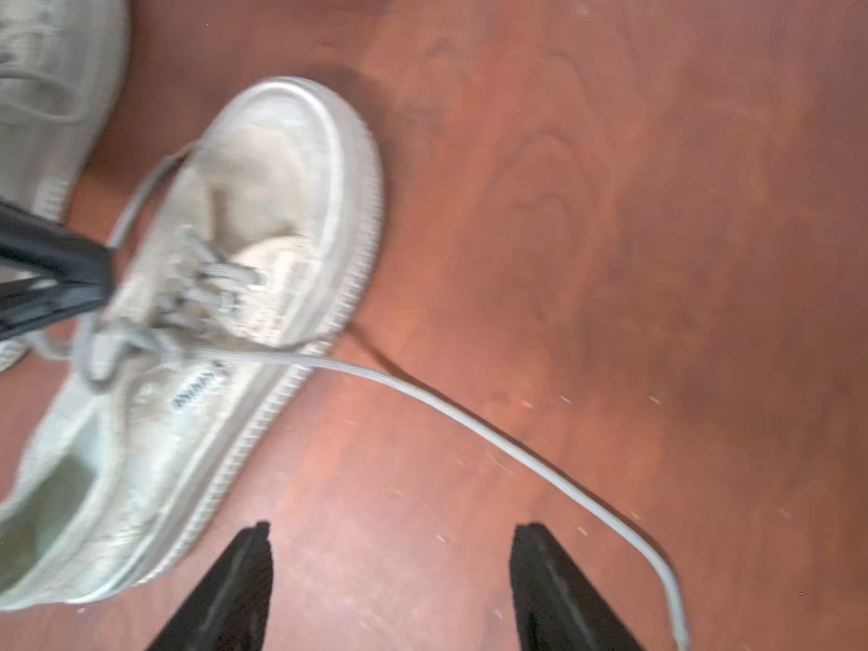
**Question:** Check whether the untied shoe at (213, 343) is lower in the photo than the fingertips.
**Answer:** No.

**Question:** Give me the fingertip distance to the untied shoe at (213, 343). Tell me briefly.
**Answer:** From the end effector fingertips to the untied shoe at (213, 343) it is 13.0 centimetres.

